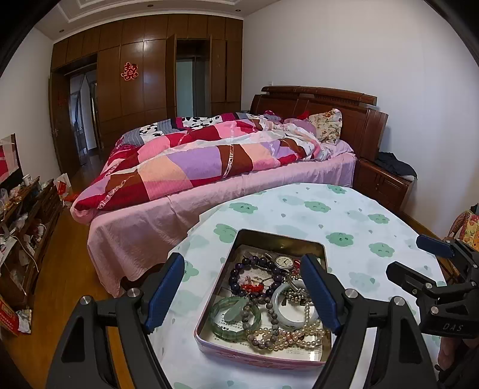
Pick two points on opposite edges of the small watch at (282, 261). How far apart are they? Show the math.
Physical size ≈ 3.0 cm
Endpoints: (275, 259), (293, 265)
Size in pixels = √((293 - 275)² + (265 - 259)²) = 19 px
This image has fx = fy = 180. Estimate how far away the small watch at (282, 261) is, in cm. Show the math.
Depth = focal length × physical size / size in pixels = 180 × 3.0 / 19 = 28.4 cm
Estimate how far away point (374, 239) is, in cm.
33.4
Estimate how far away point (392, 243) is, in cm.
31.4
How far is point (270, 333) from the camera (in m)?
0.182
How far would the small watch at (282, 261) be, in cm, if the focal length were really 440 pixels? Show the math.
Depth = focal length × physical size / size in pixels = 440 × 3.0 / 19 = 69.5 cm
